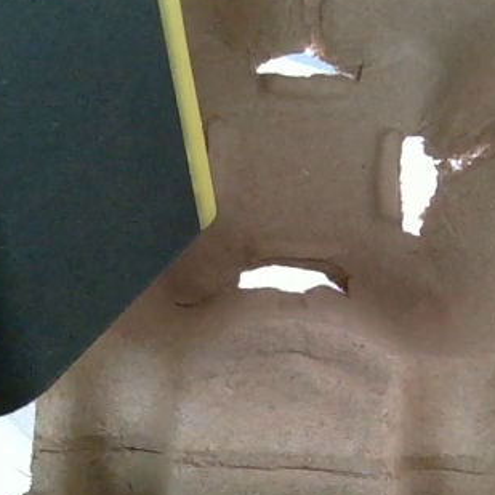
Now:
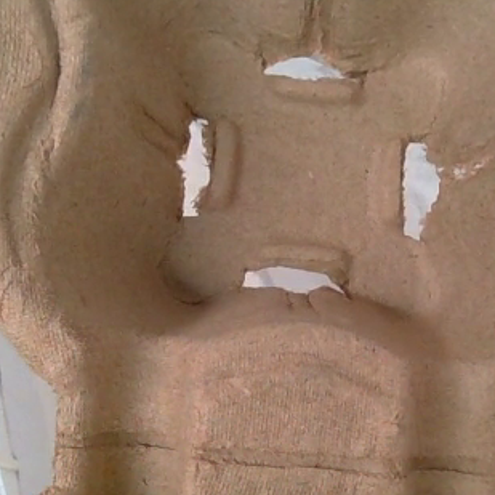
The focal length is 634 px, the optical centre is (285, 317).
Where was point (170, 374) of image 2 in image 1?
moved
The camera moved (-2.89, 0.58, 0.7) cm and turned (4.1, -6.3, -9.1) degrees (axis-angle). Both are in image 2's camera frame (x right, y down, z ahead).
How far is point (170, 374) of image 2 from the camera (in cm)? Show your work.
In image 1: it moved, so can't triangulate
Depth by eye ≈ 9.4 cm
